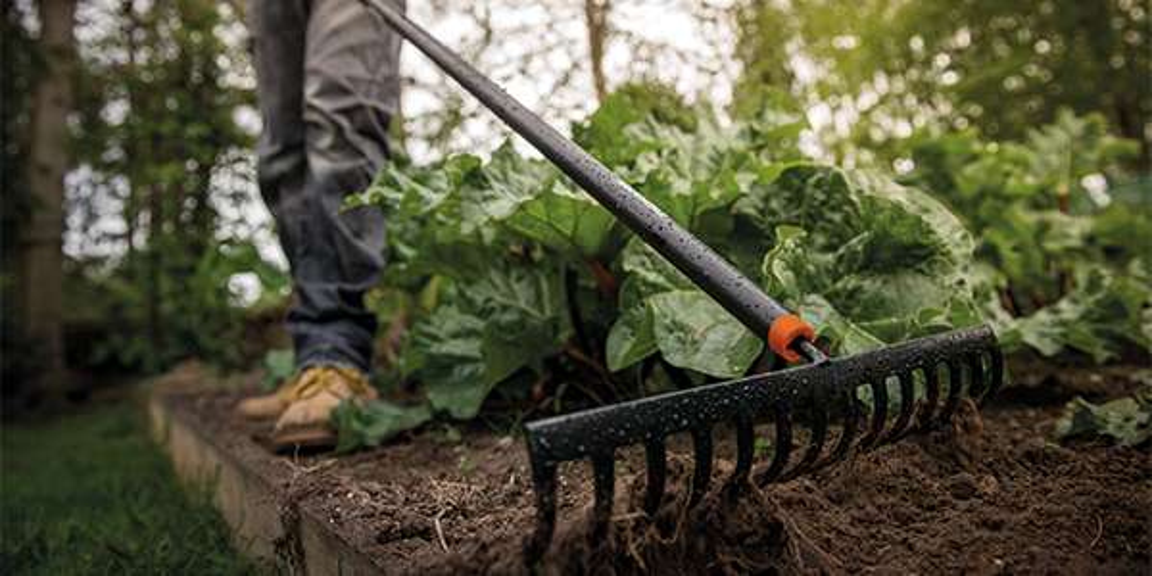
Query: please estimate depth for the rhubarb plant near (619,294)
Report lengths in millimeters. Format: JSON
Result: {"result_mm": 1082}
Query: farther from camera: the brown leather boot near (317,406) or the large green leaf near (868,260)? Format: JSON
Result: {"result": "brown leather boot"}
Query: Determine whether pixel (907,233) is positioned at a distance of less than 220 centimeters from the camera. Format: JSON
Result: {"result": true}
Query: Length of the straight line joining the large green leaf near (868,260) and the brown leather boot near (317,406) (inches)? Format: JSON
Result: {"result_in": 36.8}
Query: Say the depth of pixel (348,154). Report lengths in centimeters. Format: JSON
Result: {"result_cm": 146.6}
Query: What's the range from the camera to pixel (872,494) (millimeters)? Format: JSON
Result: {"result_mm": 862}
